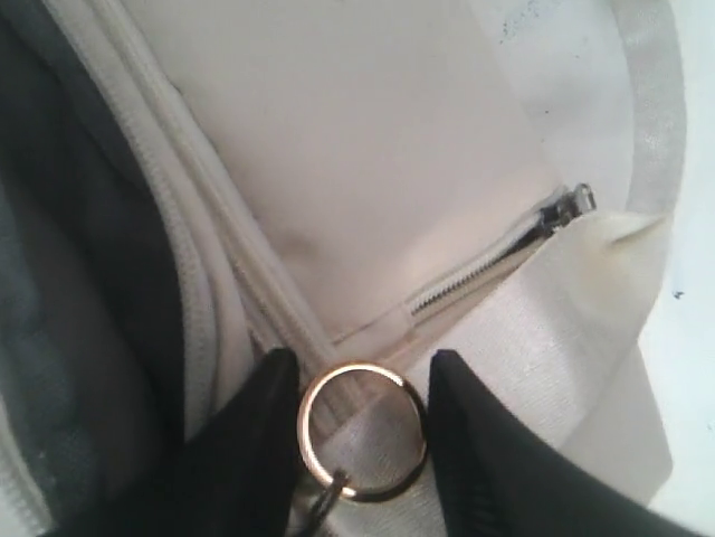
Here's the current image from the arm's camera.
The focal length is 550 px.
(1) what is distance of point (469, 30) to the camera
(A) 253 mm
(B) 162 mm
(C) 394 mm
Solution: B
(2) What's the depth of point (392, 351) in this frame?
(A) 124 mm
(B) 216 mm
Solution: A
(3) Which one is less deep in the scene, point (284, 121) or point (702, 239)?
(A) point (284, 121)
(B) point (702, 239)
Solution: A
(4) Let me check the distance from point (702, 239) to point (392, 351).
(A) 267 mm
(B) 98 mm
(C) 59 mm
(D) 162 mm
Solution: D
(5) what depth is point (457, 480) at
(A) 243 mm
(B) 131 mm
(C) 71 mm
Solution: C
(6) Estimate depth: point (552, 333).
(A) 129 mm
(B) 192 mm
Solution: A
